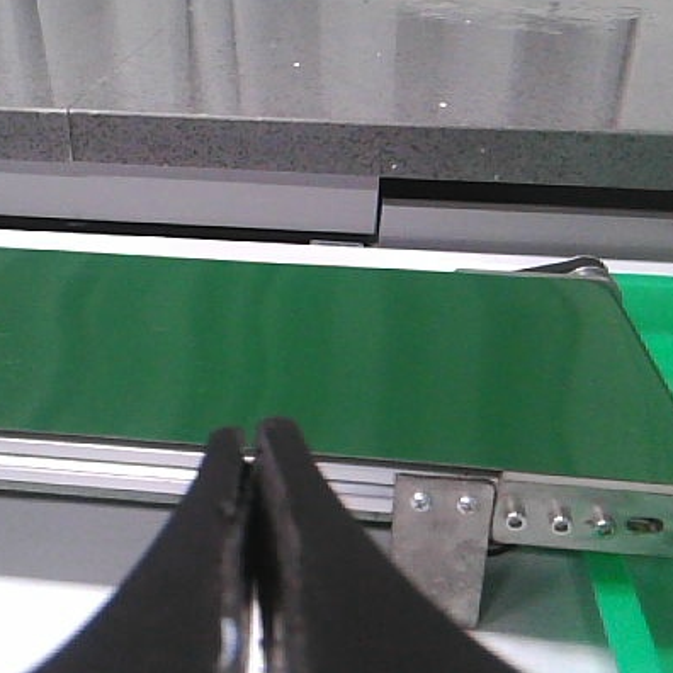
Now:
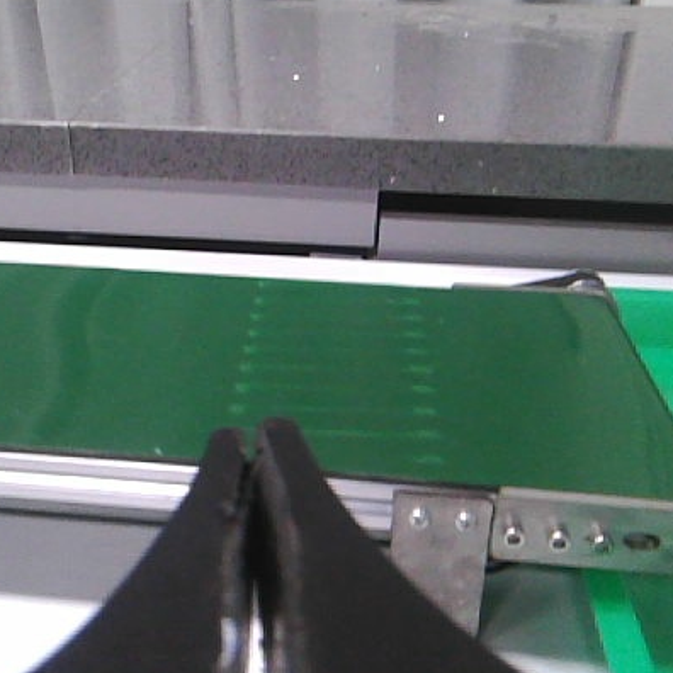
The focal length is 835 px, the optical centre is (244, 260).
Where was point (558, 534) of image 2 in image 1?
[560, 518]
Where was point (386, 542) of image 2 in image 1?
[387, 525]
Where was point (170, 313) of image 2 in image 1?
[170, 298]
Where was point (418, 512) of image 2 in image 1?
[420, 495]
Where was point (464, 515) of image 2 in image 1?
[466, 499]
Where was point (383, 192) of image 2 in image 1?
[384, 179]
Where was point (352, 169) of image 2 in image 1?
[353, 155]
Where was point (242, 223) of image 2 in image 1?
[242, 210]
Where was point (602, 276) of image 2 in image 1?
[605, 262]
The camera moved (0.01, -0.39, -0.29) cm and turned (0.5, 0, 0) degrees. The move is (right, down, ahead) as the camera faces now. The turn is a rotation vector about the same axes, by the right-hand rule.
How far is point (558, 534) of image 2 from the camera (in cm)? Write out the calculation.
Match in image 1: (560, 518)
Lens distortion: small
Without the rotation = (560, 518) rotated by (-0.5, 0, 0) degrees = (561, 526)
Parallax in y = 526 - 534 = -8 px, too small to triangulate
Depth by eye ≈ 28.6 cm
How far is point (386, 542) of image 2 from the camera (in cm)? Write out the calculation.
Match in image 1: (387, 525)
Lens distortion: small
Without the rotation = (387, 525) rotated by (-0.5, 0, 0) degrees = (387, 533)
Parallax in y = 533 - 542 = -9 px, too small to triangulate
Depth by eye ≈ 31.0 cm
